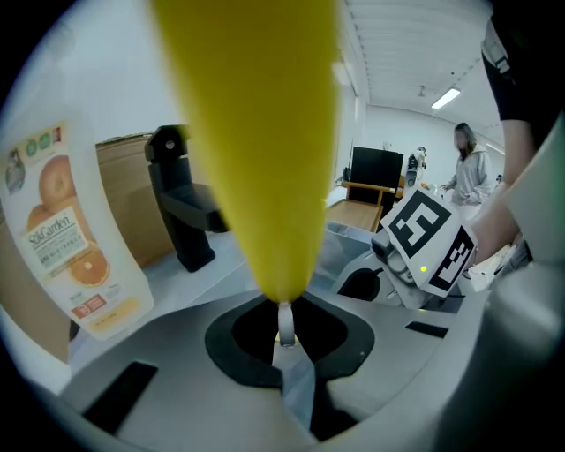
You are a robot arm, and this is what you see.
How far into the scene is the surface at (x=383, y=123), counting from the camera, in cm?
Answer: I'd say 260.7cm.
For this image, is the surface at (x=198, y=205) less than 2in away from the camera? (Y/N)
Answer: N.
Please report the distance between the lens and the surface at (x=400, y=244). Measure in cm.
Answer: About 10.5cm from the camera.
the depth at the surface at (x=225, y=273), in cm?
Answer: It's about 16.7cm away.
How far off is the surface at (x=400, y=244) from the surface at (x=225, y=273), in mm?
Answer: Looks like 209mm.
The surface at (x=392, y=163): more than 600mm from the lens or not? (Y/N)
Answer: Y.
